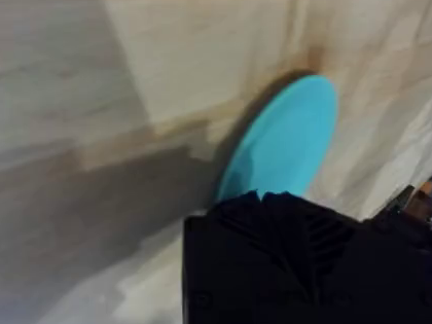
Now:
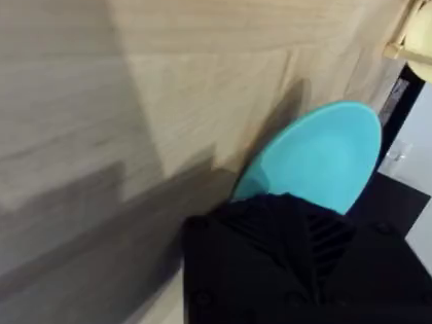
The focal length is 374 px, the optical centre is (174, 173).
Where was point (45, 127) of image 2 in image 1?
[8, 59]
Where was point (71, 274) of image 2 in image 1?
[62, 185]
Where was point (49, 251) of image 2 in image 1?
[36, 161]
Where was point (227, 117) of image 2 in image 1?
[216, 61]
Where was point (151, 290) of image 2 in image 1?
[160, 220]
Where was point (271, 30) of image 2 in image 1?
out of view
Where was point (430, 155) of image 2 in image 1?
out of view
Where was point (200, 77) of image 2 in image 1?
[167, 21]
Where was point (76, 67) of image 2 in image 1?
[26, 13]
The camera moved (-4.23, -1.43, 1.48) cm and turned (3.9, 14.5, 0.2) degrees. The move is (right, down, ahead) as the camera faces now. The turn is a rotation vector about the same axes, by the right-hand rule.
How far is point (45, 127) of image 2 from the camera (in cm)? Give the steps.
Match in image 1: (8, 59)
Lens distortion: small
With the camera's turn undone = (8, 59) rotated by (-3.9, -14.5, -0.2) degrees = (-118, 71)
Disparity in x = -118 - 45 = -163 px
Pixels from centre = -118 - 174 = -292 px
Depth = (focal length * move right - pixels from centre * move ahead) / disparity = (374 * (-4.23) - (-292) * 1.48) / (-163) = (-1582.02 - (-432.16)) / (-163) = -1149.86 / (-163) = 7.1 cm
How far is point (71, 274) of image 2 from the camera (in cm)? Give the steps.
Match in image 1: (62, 185)
Lens distortion: small
With the camera's turn undone = (62, 185) rotated by (-3.9, -14.5, -0.2) degrees = (-53, 214)
Disparity in x = -53 - 71 = -124 px
Pixels from centre = -53 - 174 = -227 px
Depth = (focal length * move right - pixels from centre * move ahead) / disparity = (374 * (-4.23) - (-227) * 1.48) / (-124) = (-1582.02 - (-335.96)) / (-124) = -1246.06 / (-124) = 10.0 cm
